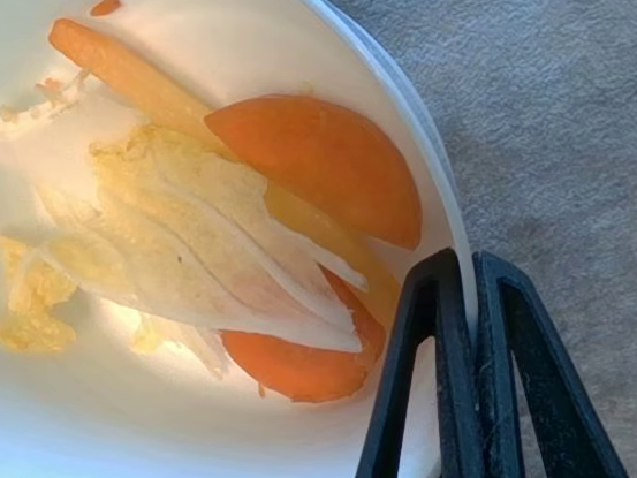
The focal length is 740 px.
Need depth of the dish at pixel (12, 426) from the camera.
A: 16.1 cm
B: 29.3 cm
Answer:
A
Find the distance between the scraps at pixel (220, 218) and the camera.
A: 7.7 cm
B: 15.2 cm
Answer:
B
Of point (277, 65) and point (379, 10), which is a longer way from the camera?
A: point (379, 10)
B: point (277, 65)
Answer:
A
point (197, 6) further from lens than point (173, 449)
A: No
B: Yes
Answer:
A
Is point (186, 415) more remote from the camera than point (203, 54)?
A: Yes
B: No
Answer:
A
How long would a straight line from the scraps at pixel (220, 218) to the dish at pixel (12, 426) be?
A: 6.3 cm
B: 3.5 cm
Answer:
A
